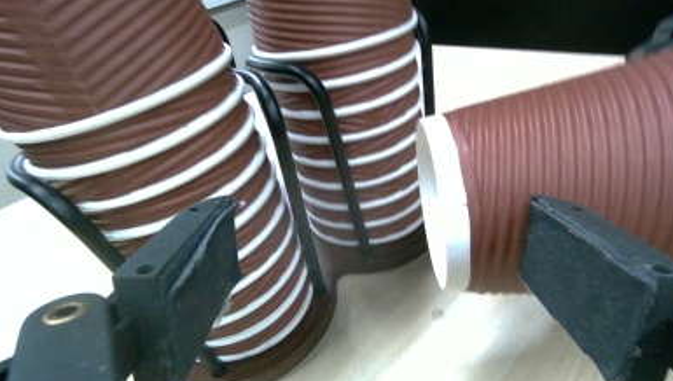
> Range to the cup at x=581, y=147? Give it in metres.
0.111 m
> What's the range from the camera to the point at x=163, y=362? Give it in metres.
0.067 m
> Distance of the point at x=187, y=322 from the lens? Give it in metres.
0.073 m
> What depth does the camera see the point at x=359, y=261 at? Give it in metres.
0.230 m
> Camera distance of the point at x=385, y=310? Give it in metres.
0.210 m
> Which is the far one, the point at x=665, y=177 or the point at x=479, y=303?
the point at x=479, y=303
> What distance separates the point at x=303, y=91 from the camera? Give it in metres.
0.184 m
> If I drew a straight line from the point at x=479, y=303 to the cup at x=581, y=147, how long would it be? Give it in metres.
0.115 m
